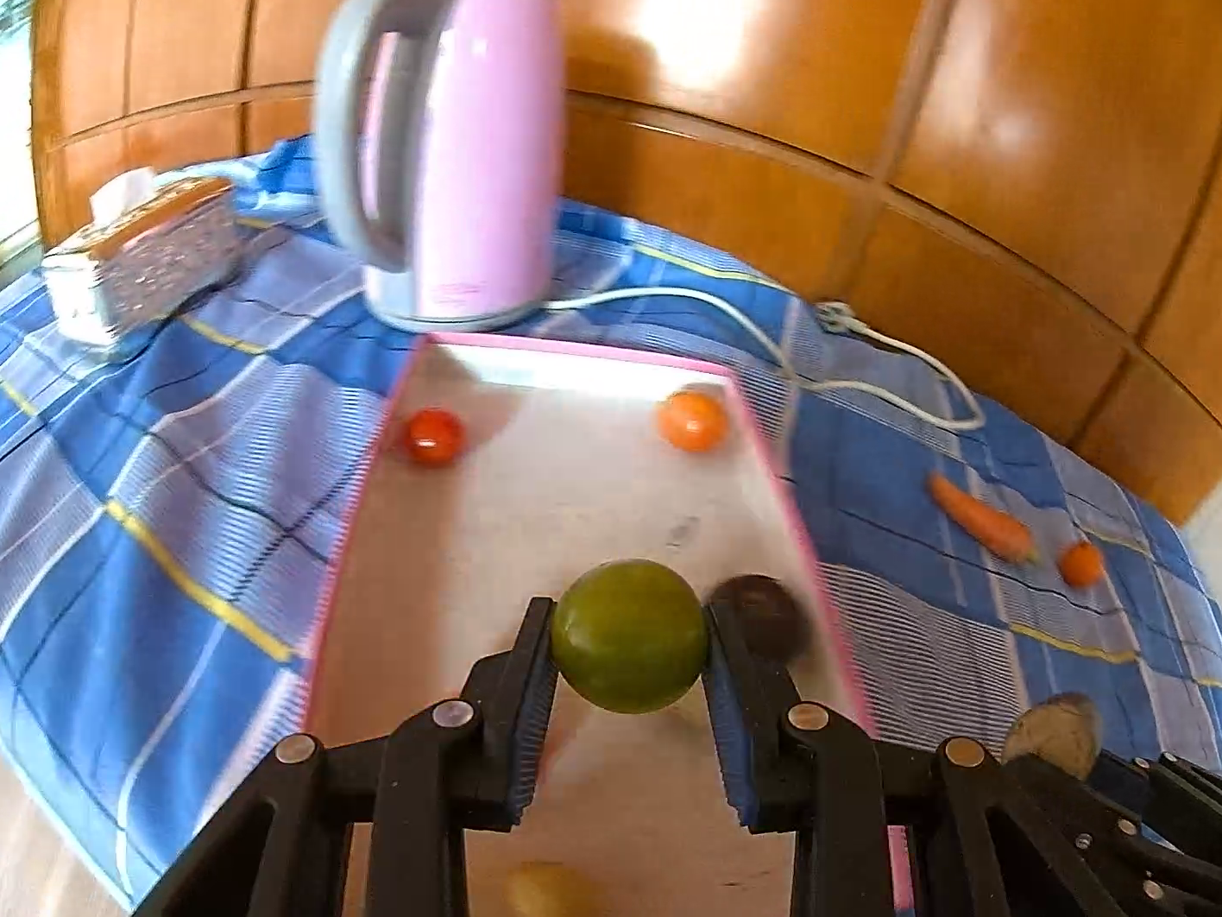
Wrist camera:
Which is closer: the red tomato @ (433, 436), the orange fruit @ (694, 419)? the red tomato
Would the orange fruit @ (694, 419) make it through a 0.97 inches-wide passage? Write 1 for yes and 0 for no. 0
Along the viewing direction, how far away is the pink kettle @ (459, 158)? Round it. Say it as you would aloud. ten inches
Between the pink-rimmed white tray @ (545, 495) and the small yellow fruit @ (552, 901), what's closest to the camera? the small yellow fruit
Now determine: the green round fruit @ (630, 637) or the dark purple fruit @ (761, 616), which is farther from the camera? the dark purple fruit
